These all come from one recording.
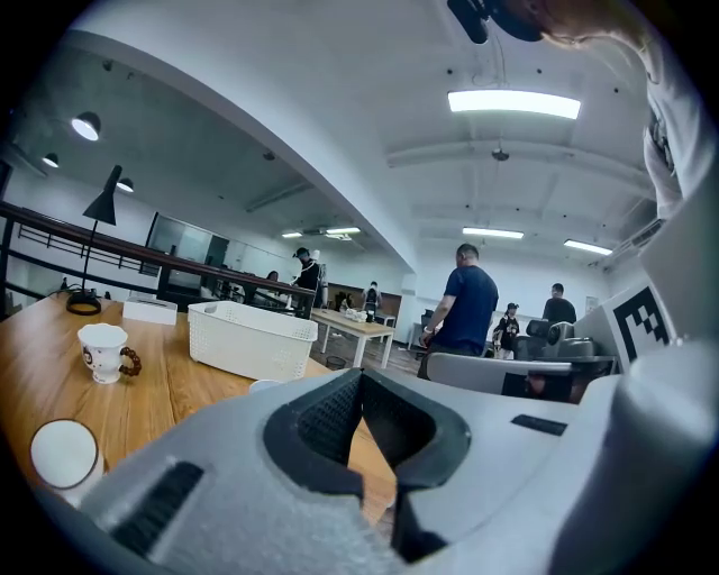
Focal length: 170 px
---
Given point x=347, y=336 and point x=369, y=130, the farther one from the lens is point x=347, y=336.
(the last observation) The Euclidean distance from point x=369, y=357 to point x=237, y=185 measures 5.21 m.
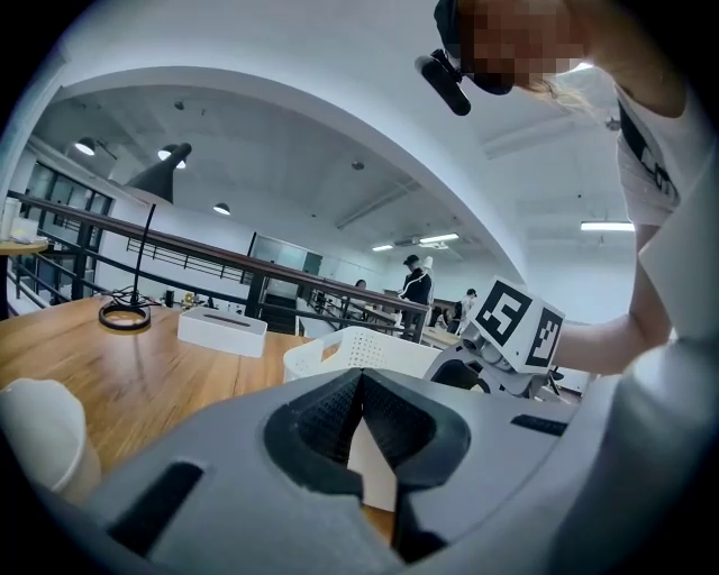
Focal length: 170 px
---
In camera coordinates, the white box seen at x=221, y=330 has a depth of 0.32 m.
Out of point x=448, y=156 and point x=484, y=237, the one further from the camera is point x=484, y=237.
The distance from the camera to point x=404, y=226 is 4.60 m.
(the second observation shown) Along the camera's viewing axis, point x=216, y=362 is 0.27 m out.
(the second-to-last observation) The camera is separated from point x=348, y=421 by 0.08 m.
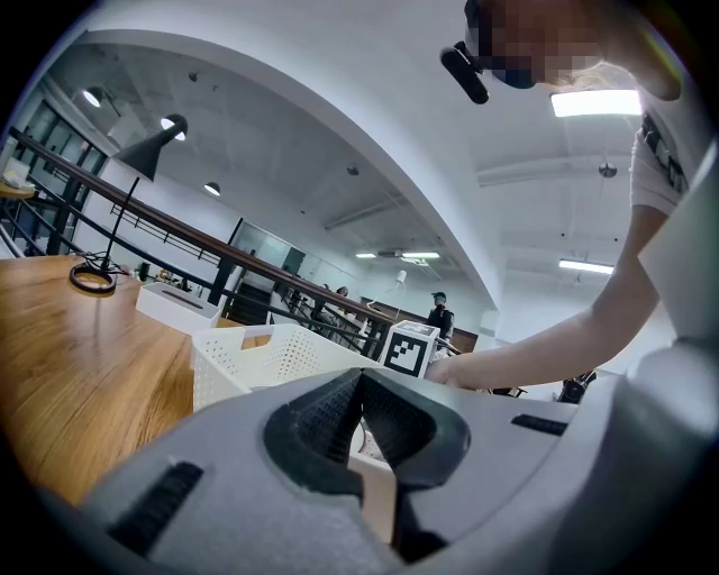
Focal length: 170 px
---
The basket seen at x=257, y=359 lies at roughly 0.25 m from the camera.
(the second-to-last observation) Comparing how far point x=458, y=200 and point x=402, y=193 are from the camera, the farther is point x=402, y=193.
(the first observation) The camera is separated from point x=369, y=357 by 3.05 m.
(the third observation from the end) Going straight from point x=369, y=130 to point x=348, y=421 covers 3.04 m.
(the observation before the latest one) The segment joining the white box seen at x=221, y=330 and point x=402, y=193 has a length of 3.78 m.
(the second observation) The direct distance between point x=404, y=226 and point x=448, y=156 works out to 3.22 m.
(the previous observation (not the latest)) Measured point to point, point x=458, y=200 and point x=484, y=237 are 0.88 m apart.
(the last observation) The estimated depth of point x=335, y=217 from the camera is 4.83 m.
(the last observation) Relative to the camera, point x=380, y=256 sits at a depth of 5.45 m.
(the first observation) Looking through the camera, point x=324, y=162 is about 1.51 m away.
